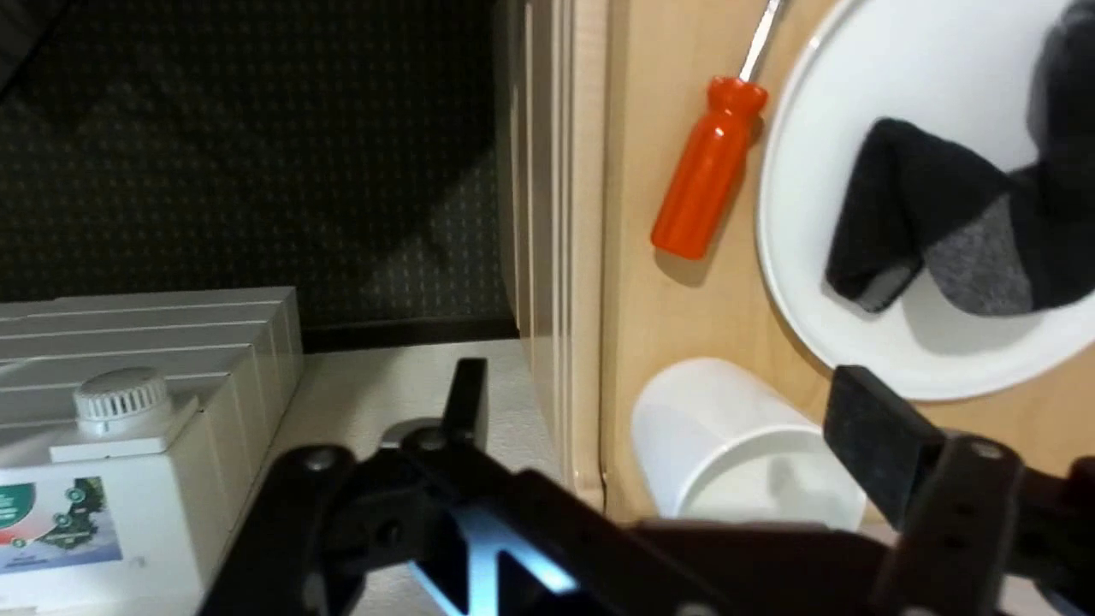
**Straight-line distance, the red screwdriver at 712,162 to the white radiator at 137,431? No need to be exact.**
45 cm

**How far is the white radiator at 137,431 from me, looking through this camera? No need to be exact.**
47 cm

